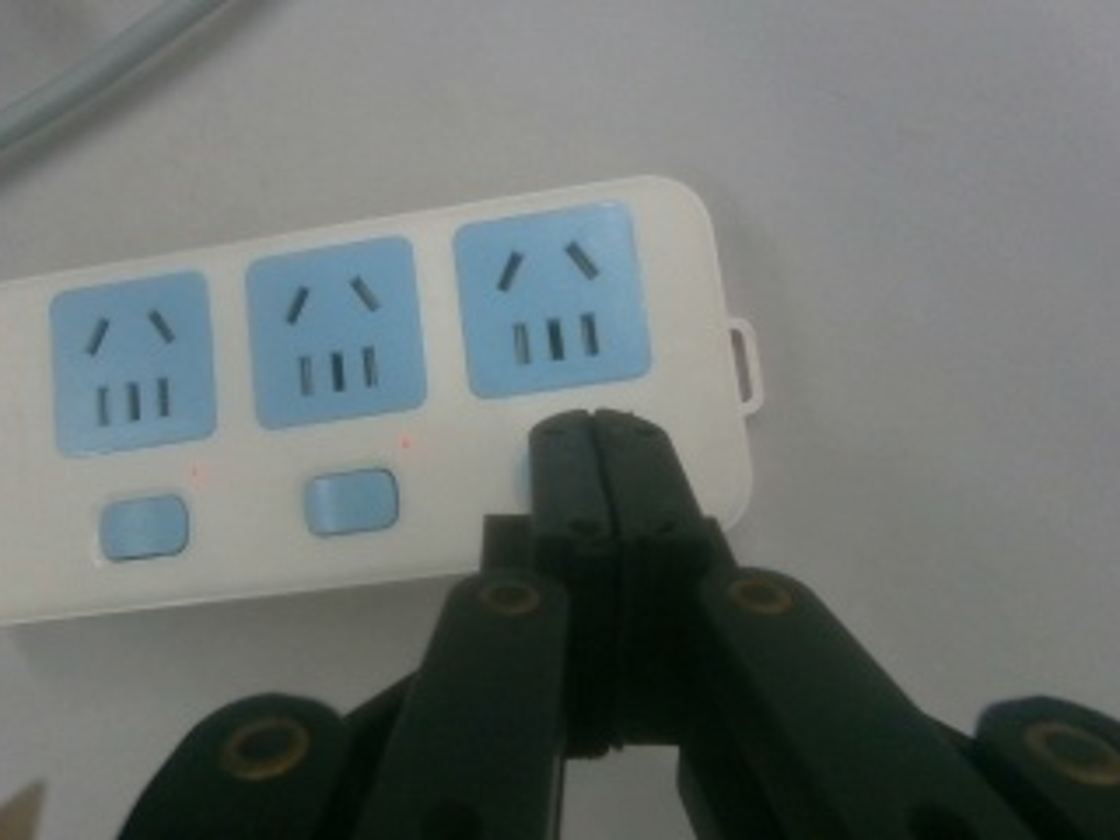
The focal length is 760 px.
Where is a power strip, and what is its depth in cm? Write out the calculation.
Location: (222, 421)
Endpoints: (298, 237), (356, 582)
Apparent span = sqrt((356 - 298)^2 + (582 - 237)^2) = 350 px
Physical span ≈ 6.8 cm
Depth = focal length * physical span / apparent span = 760 * 6.8 / 350 = 14.8 cm
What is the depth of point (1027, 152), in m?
0.166
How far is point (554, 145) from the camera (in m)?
0.177
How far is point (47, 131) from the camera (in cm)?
19.1
